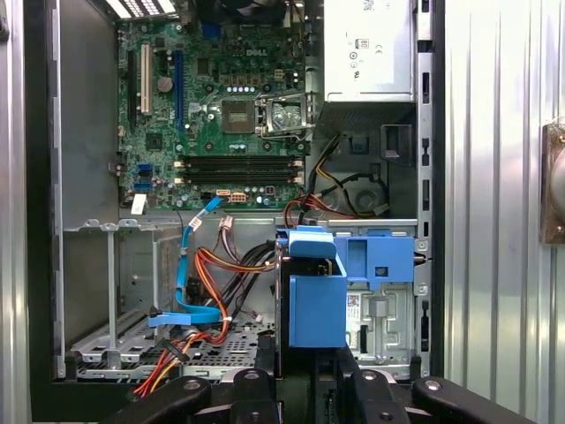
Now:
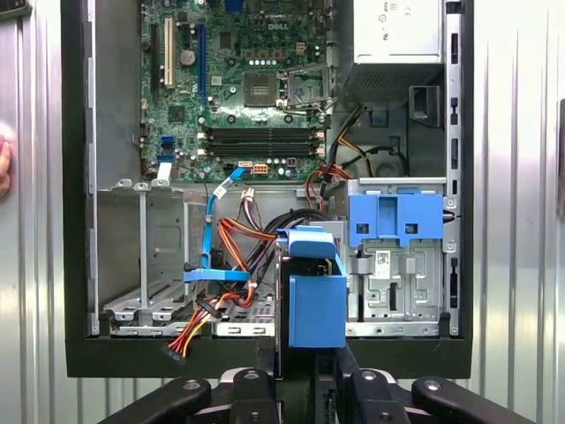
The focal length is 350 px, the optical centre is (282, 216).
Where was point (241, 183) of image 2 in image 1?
[219, 210]
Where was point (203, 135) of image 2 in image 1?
[180, 163]
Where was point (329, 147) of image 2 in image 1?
[308, 174]
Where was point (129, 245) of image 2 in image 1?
[105, 275]
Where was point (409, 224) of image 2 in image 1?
[379, 267]
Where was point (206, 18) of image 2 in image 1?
[183, 44]
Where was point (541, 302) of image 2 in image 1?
[523, 330]
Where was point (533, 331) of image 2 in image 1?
[515, 359]
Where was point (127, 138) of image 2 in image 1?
[103, 167]
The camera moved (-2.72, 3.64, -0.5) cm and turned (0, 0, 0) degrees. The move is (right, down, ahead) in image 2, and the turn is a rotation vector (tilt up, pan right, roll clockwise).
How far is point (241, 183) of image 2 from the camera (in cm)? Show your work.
Match in image 1: (219, 210)
Lens distortion: small
Corrected for the turn = (219, 210) rotated by (0, 0, 0) degrees = (219, 210)
Shift in y = 210 − 183 = 27 px
Pixels from centre = 210 − 216 = -6 px
Depth = (focal length × move down − pixels from centre × move ahead) ÷ shift = (350 × 3.64 − (-6) × (-0.5)) ÷ 27 = (1274 − 3) ÷ 27 = 1271 ÷ 27 = 47.1 cm
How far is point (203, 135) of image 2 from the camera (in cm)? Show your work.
Match in image 1: (180, 163)
Lens distortion: small
Corrected for the turn = (180, 163) rotated by (0, 0, 0) degrees = (180, 163)
Shift in y = 163 − 135 = 28 px
Pixels from centre = 163 − 216 = -53 px
Depth = (focal length × move down − pixels from centre × move ahead) ÷ shift = (350 × 3.64 − (-53) × (-0.5)) ÷ 28 = (1274 − 26.5) ÷ 28 = 1247.5 ÷ 28 = 44.6 cm
